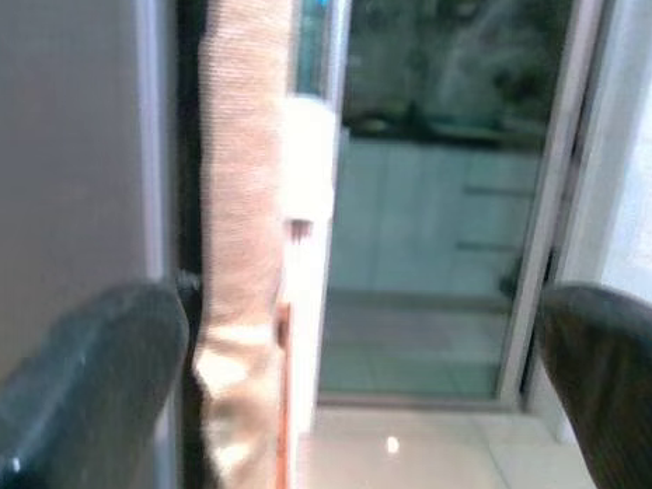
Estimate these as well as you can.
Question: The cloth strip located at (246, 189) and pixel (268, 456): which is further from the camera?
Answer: Pixel (268, 456)

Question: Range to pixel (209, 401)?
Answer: About 22.4 cm

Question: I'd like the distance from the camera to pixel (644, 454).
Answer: About 7.1 cm

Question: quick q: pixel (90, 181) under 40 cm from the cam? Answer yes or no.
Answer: Yes

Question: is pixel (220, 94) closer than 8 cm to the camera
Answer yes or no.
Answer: No

